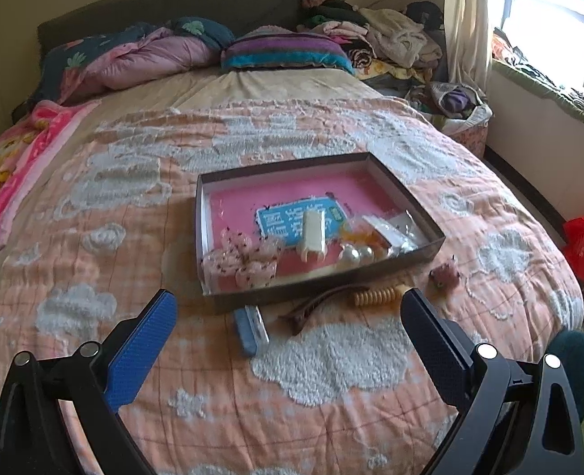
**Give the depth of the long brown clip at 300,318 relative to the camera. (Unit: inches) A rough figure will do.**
The camera is 10 in from the long brown clip at 300,318.

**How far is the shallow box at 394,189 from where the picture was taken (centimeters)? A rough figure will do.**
I'd say 42 cm.

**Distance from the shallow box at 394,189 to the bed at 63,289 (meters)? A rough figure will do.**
I get 0.52 m.

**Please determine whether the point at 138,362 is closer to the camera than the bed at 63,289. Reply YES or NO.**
YES

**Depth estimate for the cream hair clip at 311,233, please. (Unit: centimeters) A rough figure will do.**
That's 32 cm.

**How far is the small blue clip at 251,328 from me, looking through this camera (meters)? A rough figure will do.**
Estimated at 0.25 m.

